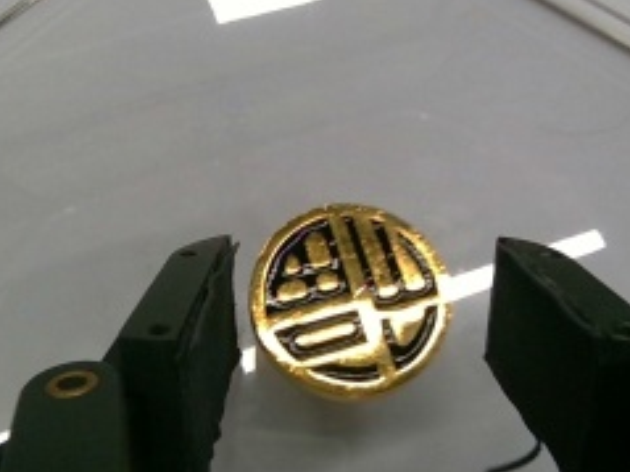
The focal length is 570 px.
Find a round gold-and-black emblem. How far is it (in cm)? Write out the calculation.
Pixel: (354, 299)
Edges: (263, 248), (433, 350)
Span in pixels = √((433 − 263)² + (350 − 248)²) = 198 px
Physical span ≈ 3.2 cm
Distance = focal length × physical span ÷ span in pixels = 570 × 3.2 ÷ 198 = 9.2 cm
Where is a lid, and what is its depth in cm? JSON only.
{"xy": [83, 133], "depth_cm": 14.5}
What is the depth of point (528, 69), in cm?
16.3
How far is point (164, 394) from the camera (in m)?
0.069
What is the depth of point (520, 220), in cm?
14.3
